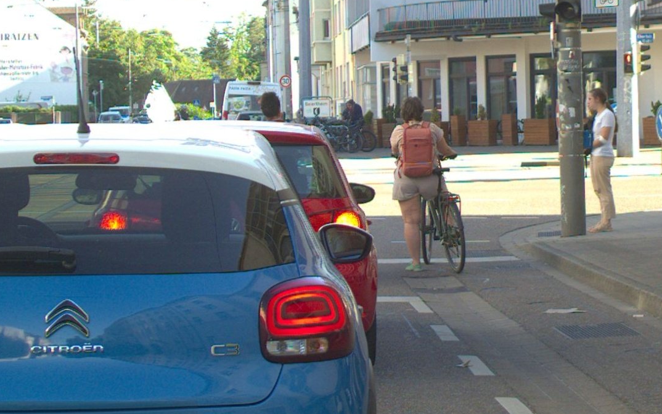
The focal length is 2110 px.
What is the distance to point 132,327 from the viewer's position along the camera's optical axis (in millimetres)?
5626

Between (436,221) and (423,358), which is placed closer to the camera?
(423,358)

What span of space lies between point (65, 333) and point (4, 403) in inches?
9.6

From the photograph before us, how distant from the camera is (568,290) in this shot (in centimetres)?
1799

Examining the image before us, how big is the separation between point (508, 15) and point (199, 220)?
225 feet

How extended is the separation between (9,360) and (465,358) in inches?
312

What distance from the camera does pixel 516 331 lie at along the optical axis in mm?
15114

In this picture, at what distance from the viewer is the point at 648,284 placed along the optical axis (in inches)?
660

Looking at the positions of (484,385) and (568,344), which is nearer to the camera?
(484,385)

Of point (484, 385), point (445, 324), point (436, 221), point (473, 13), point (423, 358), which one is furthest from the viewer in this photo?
point (473, 13)

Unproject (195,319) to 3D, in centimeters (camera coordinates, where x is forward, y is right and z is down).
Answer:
(567, -36, 30)

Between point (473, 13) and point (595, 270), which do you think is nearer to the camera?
point (595, 270)

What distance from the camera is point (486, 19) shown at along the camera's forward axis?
6835cm

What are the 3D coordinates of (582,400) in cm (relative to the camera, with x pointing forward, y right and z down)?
(1146, 136, 104)

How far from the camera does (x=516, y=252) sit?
73.8 feet

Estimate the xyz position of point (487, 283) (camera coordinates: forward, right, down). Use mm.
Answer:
(19270, 1431, 693)

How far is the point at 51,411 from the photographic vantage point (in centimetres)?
557

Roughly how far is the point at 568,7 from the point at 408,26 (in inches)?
223

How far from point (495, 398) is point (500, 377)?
1000 mm

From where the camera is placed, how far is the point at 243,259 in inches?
225

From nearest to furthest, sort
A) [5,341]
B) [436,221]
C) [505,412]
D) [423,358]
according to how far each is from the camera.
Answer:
[5,341] → [505,412] → [423,358] → [436,221]

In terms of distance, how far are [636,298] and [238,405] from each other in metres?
11.5

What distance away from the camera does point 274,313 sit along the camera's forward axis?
5775 mm
